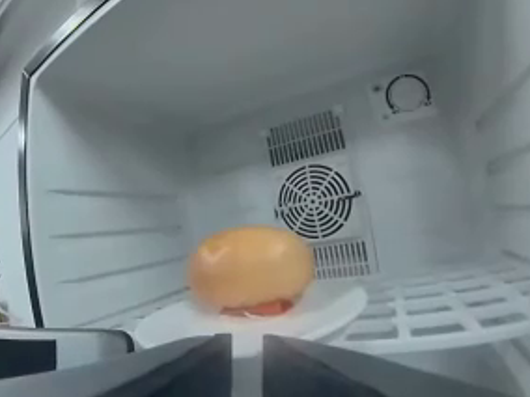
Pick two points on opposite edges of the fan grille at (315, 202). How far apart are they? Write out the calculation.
True size: about 8.4 cm
Edge pixels: (288, 175), (341, 228)
Size in the image = sqrt((341 - 288)^2 + (228 - 175)^2) = 75 px
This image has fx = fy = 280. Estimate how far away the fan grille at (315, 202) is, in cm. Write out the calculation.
Distance = focal length * true size / size in the image = 280 * 8.4 / 75 = 31.4 cm
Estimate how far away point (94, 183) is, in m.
0.262
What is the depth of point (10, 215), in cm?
173.6
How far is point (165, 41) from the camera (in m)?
0.210
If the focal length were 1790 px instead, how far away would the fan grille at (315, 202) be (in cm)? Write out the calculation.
Distance = focal length * true size / size in the image = 1790 * 8.4 / 75 = 200.5 cm
